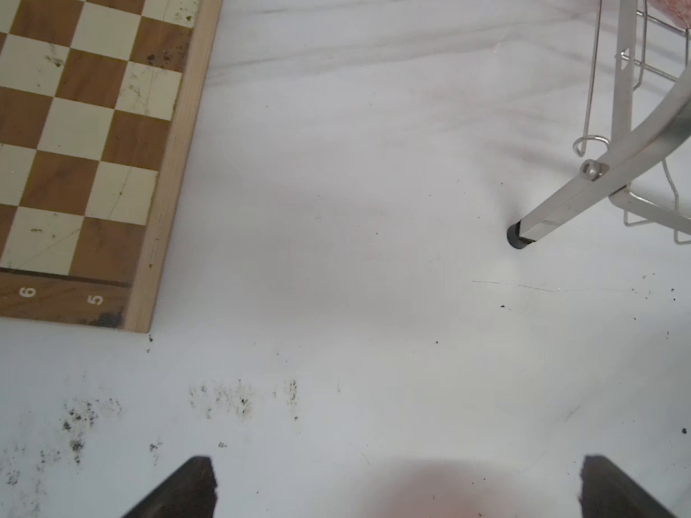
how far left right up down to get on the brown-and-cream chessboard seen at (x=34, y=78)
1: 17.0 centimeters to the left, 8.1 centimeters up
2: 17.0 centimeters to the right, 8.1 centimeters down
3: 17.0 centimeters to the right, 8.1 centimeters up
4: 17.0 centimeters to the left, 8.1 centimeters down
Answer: 1
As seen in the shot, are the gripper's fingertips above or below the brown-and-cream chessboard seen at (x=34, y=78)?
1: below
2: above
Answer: 1
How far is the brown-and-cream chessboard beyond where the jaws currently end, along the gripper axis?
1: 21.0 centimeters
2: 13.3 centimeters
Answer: 2
